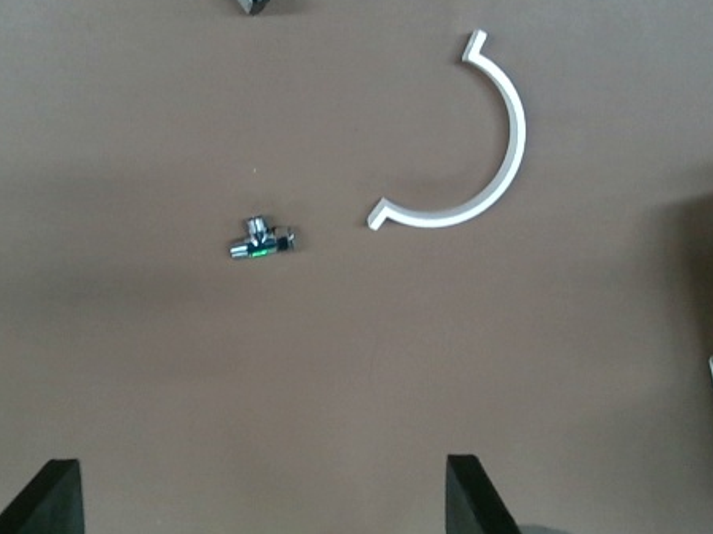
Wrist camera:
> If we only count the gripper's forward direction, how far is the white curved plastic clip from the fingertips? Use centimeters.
40.6
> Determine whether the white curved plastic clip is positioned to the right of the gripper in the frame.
yep
